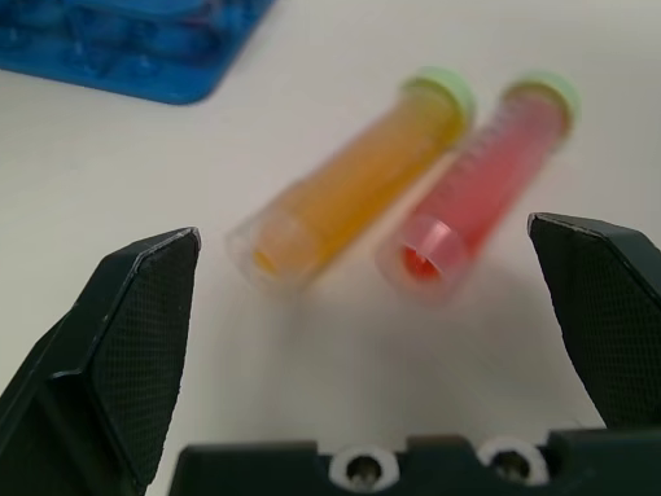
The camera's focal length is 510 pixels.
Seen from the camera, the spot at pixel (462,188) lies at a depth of 6.9 in.
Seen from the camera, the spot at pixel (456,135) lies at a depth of 8.2 in.
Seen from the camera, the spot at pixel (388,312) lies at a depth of 6.7 in.
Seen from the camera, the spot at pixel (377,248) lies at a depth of 7.4 in.
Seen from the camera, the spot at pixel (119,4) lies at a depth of 8.2 in.
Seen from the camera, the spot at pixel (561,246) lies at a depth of 3.6 in.
